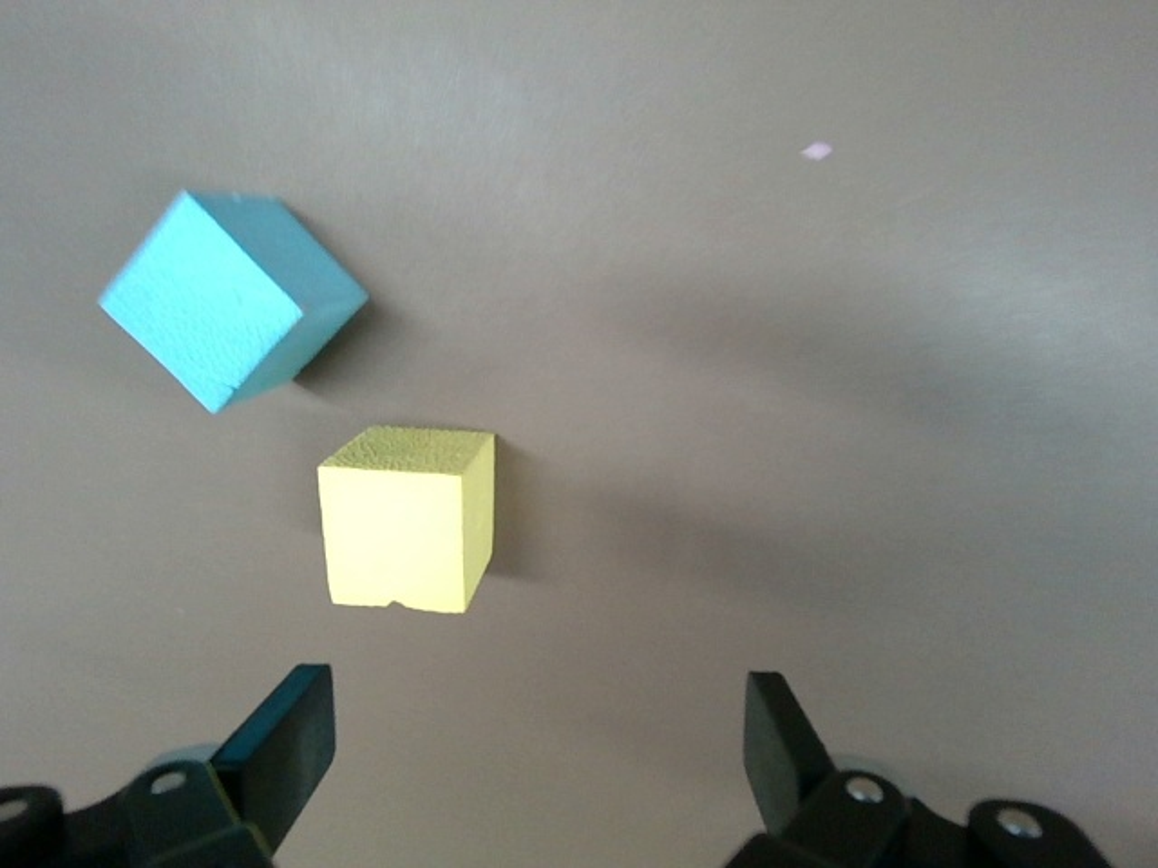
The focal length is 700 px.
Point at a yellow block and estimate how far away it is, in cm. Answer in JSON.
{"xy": [408, 492], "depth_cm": 27.9}
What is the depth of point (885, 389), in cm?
30.8
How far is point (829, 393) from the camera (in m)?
0.31
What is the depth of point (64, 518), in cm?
36.6
